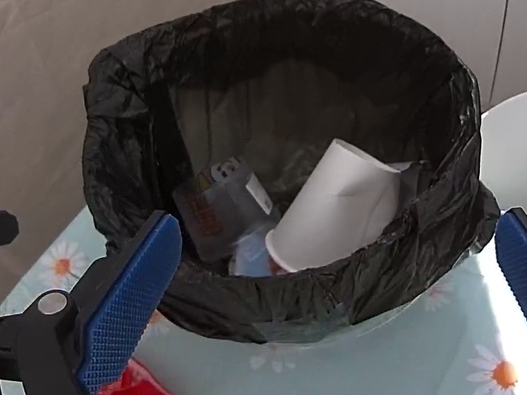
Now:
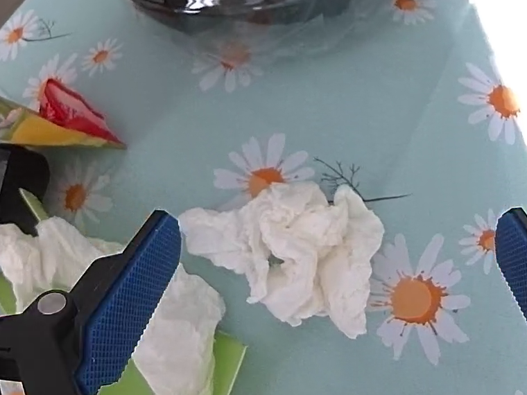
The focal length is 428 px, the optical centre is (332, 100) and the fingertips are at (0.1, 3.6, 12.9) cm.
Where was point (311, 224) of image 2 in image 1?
out of view
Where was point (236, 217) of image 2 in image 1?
out of view
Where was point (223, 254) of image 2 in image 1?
out of view
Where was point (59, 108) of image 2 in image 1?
[128, 378]
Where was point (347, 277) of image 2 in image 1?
out of view
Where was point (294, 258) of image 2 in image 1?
out of view
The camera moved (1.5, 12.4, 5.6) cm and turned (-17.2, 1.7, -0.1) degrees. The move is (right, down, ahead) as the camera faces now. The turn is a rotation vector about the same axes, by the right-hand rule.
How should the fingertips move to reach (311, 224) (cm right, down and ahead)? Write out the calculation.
Same point in image 1: out of view, so can't triangulate
Estimated depth ≈ 19.6 cm
Right of the camera ≈ -1.0 cm
Down from the camera ≈ 5.9 cm
Offset = (right, down, depth) - fingertips = (-1.0, 5.9, 19.6) - (0.1, 3.6, 12.9) = (-1.1, 2.3, 6.7) cm
Between the fingers? no
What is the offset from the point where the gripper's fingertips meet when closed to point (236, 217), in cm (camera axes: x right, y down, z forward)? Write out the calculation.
Same point in image 1: out of view, so can't triangulate
Estimated depth ≈ 19.5 cm
Right of the camera ≈ -4.6 cm
Down from the camera ≈ 5.6 cm
Offset = (right, down, depth) - fingertips = (-4.6, 5.6, 19.5) - (0.1, 3.6, 12.9) = (-4.7, 2.0, 6.6) cm
Between the fingers? no
